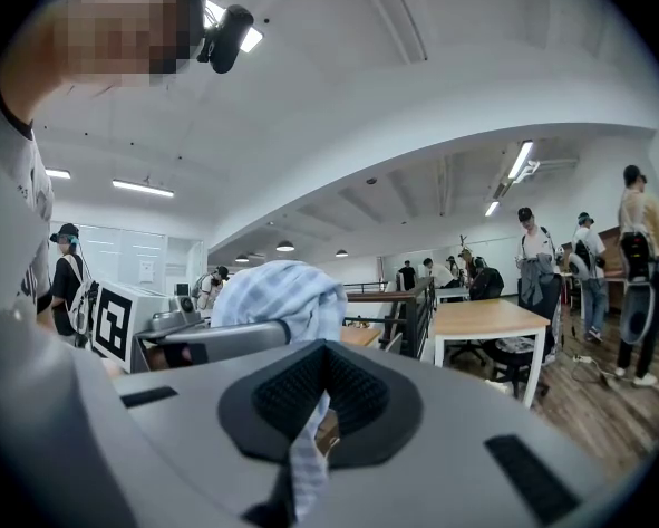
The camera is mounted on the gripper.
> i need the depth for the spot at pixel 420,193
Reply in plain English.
Approximately 4.16 m.
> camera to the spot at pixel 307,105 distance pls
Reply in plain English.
It's roughly 1.79 m from the lens.
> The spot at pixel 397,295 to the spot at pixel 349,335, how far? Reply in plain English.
Just about 0.48 m.
